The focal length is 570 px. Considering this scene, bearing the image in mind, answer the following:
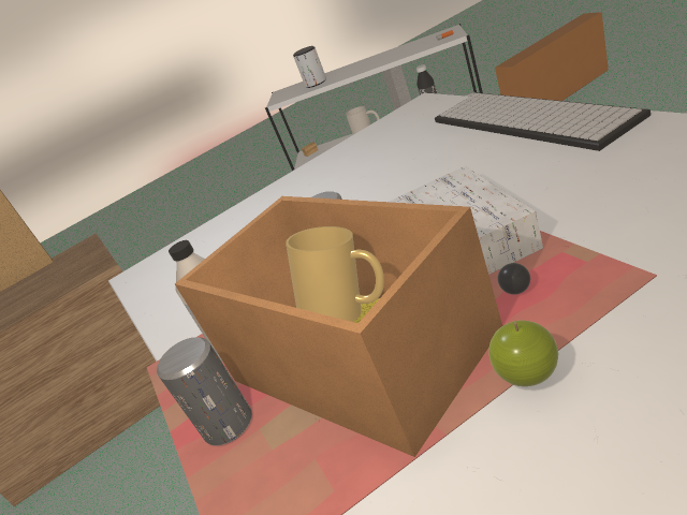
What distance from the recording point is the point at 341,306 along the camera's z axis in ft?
2.214

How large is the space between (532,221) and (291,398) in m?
0.387

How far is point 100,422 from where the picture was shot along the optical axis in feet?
7.219

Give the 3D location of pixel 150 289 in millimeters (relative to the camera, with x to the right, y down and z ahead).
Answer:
(-372, 61, 1106)

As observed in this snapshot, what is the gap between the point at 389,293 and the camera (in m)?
0.524

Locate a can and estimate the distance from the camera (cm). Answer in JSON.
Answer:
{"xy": [205, 391], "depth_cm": 64.0}

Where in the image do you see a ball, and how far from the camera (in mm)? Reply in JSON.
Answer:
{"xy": [514, 278], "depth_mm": 699}

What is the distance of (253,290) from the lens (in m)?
0.771

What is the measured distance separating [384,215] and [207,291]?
0.731 feet

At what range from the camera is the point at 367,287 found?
792 mm

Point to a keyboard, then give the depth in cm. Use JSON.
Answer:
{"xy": [545, 119], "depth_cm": 107.3}

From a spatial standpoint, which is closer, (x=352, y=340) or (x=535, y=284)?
(x=352, y=340)

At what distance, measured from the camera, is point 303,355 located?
1.939ft

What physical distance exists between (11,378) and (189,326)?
4.632ft

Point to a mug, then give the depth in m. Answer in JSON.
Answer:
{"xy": [330, 273], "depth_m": 0.655}

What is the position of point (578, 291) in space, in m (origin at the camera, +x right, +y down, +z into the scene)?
(0.282, 0.041, 0.689)

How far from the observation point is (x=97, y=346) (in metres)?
2.110

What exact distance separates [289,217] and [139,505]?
1.541m

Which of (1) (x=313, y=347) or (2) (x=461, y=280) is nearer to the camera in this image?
(1) (x=313, y=347)

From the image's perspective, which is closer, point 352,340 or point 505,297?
point 352,340

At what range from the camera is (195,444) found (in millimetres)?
702
